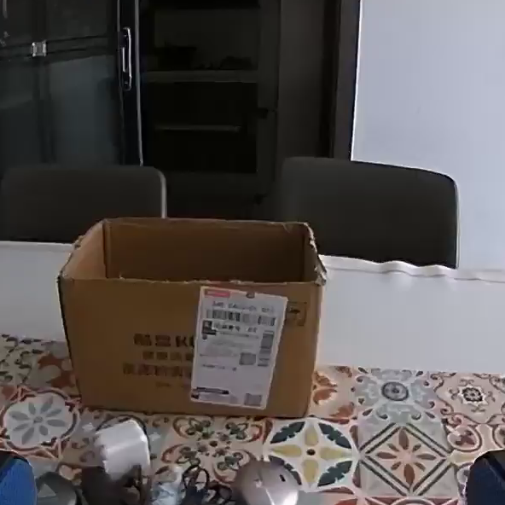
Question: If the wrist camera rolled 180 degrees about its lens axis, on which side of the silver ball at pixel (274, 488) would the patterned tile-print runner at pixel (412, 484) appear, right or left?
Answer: left

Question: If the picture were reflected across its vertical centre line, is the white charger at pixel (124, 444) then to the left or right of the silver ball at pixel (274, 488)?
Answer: right

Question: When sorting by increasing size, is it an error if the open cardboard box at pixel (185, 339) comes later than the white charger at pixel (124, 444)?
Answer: no

